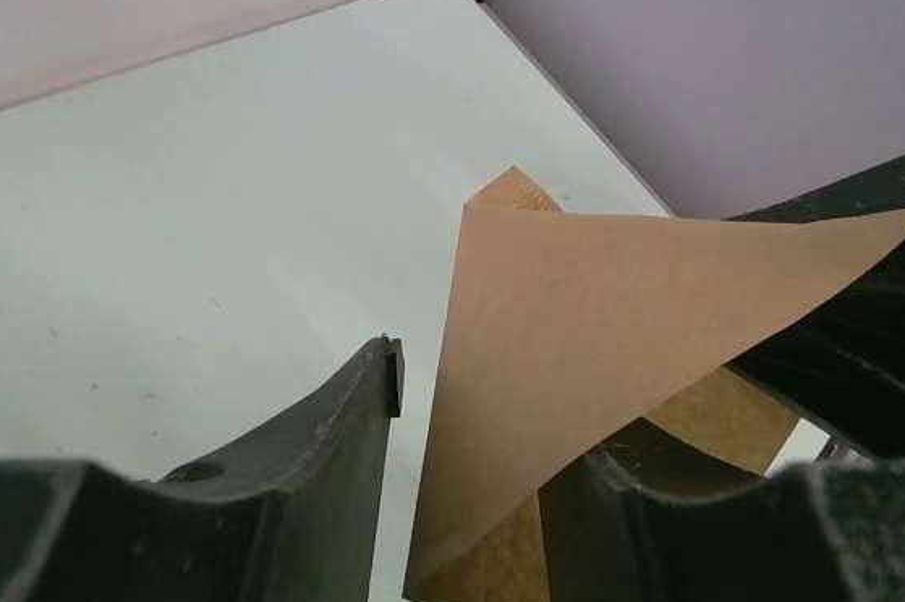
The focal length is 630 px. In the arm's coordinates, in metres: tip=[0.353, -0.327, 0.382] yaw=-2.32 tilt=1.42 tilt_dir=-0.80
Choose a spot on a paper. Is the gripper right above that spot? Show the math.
Paper: pixel (585, 319)
Going straight down, the gripper lands at: (292, 550)
Error right in the image ≈ 0.013 m
Error up in the image ≈ -0.005 m (as if seen from straight overhead; perspective puts the point's pixel above the landing spot)
Image right, in the arm's axes = (cos(yaw), sin(yaw)) = (cos(-2.32), sin(-2.32)) = (-0.681, -0.732)
Image up, in the arm's axes = (-sin(yaw), cos(yaw)) = (0.732, -0.681)
Move = error right × image right + error up × image up = 0.013 × (-0.681, -0.732) + (-0.005) × (0.732, -0.681) = (-0.013, -0.006) m
Goal = tip + move = (0.353, -0.327) + (-0.013, -0.006) = (0.340, -0.333) m
Length of the move = √((-0.013)² + (-0.006)²) = 0.014 m
Lined up (within 0.02 m)? 0.014 < 0.02, so yes
